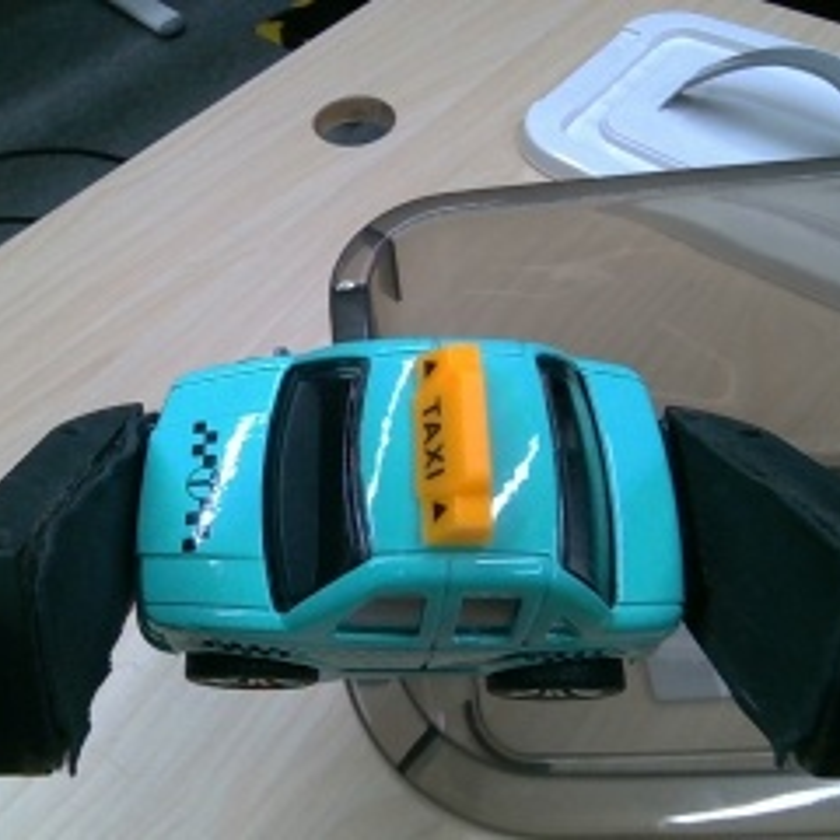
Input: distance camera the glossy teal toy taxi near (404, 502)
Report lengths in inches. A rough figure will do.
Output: 3
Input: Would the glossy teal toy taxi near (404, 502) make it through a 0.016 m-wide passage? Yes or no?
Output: no
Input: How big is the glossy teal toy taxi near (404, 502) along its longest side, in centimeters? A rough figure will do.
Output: 5
